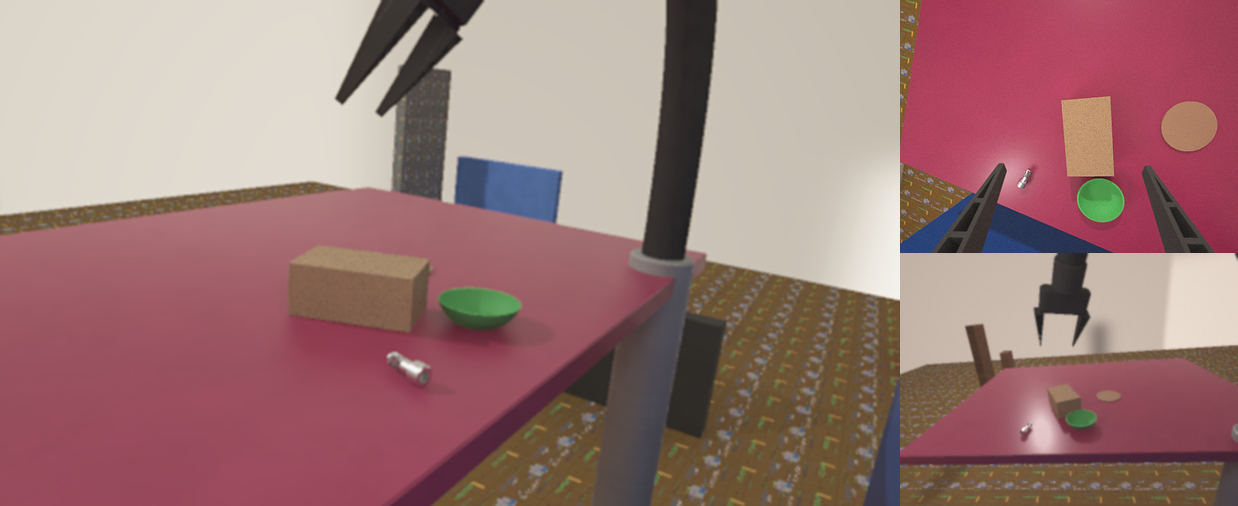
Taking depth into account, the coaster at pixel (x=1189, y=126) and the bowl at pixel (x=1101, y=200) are 20.6 cm apart.
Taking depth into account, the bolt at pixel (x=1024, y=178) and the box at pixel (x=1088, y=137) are 16.3 cm apart.
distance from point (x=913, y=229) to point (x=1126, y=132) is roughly 225.9 cm
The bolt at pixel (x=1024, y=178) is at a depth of 33.3 cm.
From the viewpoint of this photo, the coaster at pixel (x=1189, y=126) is 28.3 cm away.
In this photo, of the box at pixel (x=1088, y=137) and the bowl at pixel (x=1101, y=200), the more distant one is the bowl.
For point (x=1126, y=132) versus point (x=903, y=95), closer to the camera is point (x=1126, y=132).
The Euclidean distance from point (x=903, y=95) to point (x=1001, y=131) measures 168.2 cm.
